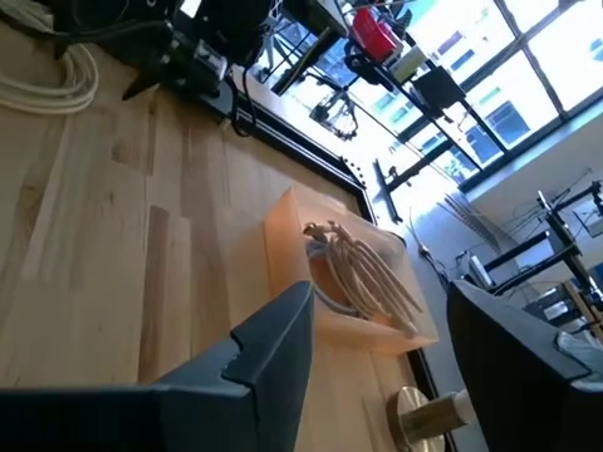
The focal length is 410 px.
**Question:** How much more distant than the spot at 136,251 is the spot at 151,162, in millimetres?
**Answer:** The spot at 151,162 is 81 mm farther back.

**Question:** what's the real distance the spot at 151,162 to the spot at 136,251
[millimetres]
**Answer:** The distance is about 126 mm.

**Question:** camera to the spot at 538,258 distance pls
[millimetres]
**Answer:** Its depth is about 3310 mm.

**Question:** From the spot at 289,226, how far is the spot at 63,291, in millimetres?
**Answer:** Around 248 mm.

